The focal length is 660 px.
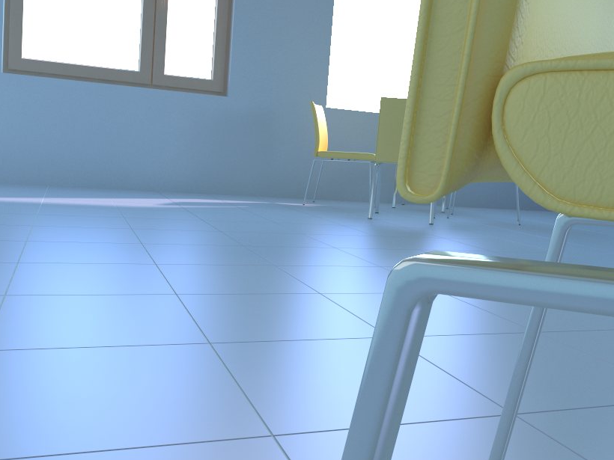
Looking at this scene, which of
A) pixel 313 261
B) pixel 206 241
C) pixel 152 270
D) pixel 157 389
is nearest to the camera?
pixel 157 389

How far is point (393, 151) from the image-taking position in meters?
3.78

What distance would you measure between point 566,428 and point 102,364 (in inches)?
26.6

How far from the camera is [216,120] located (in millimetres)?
4802

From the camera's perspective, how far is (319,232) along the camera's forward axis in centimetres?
294

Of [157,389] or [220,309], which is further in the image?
[220,309]

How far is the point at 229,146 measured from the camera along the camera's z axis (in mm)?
4859

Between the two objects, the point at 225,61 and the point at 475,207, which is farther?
the point at 475,207

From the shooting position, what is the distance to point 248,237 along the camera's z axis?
2619 millimetres

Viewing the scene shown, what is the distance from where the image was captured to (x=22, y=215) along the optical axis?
2.79m

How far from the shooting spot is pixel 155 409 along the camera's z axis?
34.1 inches

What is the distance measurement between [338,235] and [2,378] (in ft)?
6.74

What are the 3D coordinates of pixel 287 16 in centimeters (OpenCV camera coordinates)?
(-14, -158, 487)

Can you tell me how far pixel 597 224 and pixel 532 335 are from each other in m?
0.10

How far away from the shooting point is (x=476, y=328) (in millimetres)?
1404

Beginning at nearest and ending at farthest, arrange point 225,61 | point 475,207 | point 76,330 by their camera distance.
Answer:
1. point 76,330
2. point 225,61
3. point 475,207

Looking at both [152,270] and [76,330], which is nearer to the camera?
[76,330]

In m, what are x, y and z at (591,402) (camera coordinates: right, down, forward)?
(0.43, 0.26, 1.00)

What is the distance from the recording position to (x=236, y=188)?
4921 mm

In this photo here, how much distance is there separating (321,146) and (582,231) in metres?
1.79

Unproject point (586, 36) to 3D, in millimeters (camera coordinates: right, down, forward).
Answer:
(165, -114, 383)

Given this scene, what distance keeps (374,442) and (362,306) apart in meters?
1.36

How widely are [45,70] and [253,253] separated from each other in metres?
2.93
